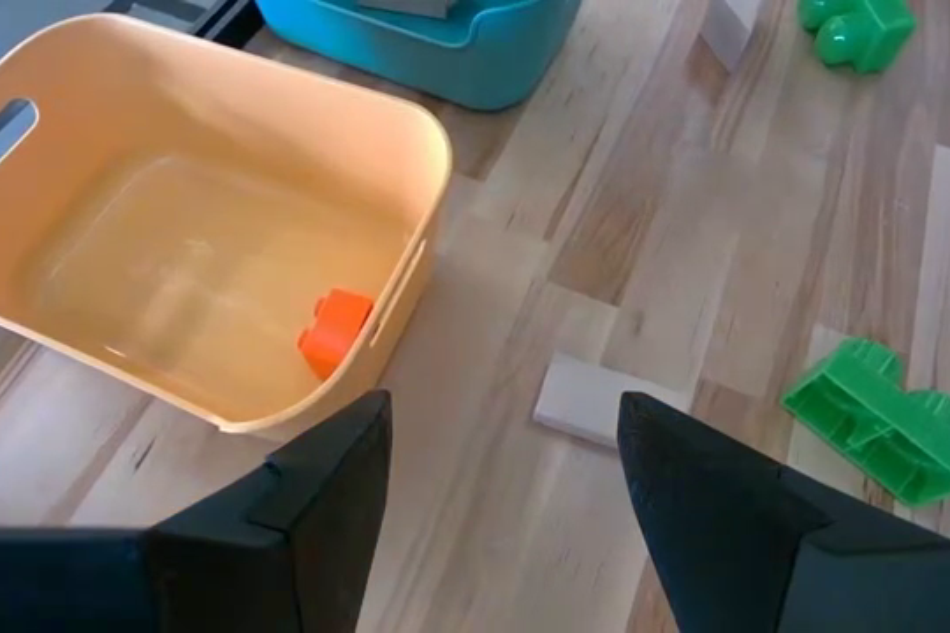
Should the camera swing right or left to bring the orange plastic bin at (215, 187) toward the centre of the view? -> left
Would the green block at (903, 433) be on the left or right hand side of a person facing the camera head-on? -> left
Is there more horizontal room between the orange plastic bin at (215, 187) and the left edge of the photo than between it and the right edge? -> no
